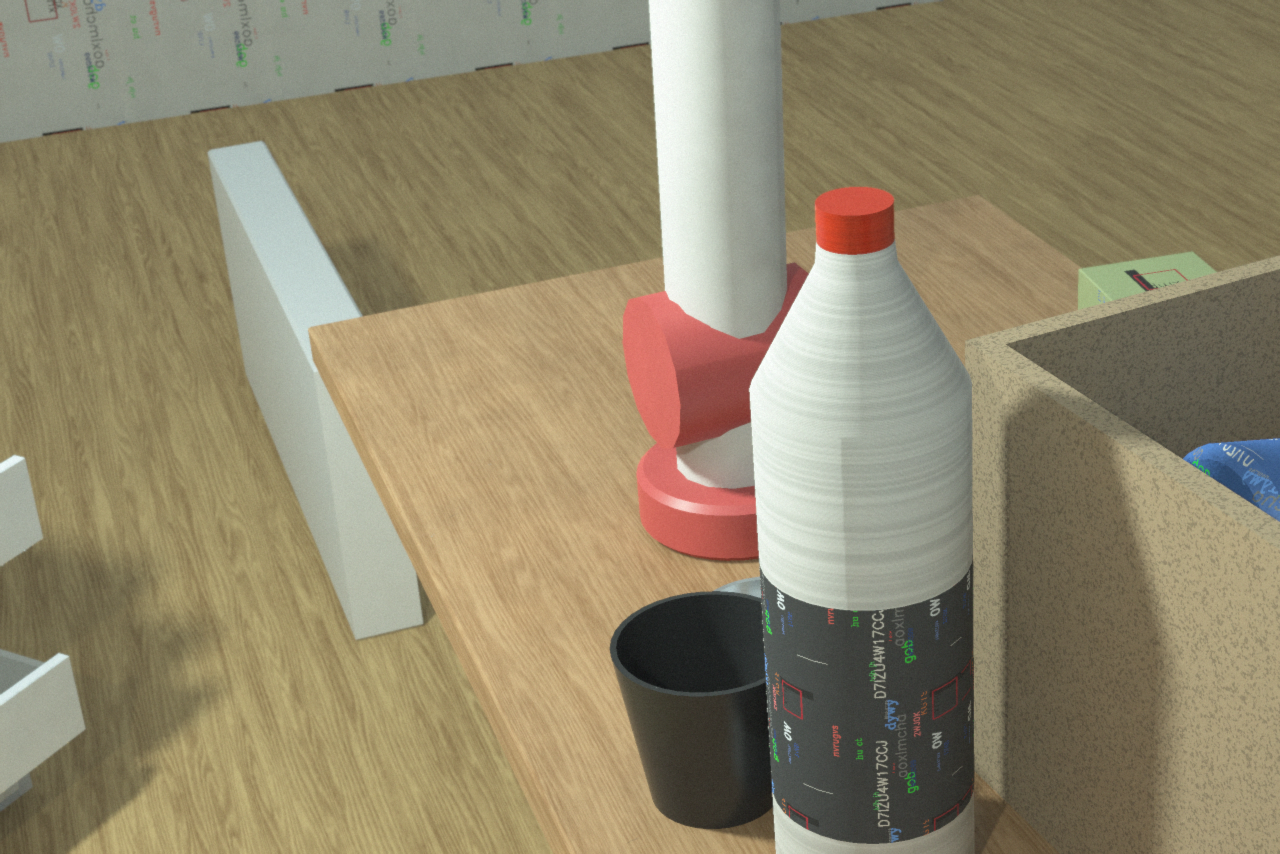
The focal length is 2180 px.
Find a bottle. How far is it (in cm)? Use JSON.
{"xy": [866, 553], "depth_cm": 85.0}
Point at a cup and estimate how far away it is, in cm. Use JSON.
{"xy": [700, 731], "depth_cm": 95.9}
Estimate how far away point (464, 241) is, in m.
3.284
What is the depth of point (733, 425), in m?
1.187
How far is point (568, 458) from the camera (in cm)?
133.1
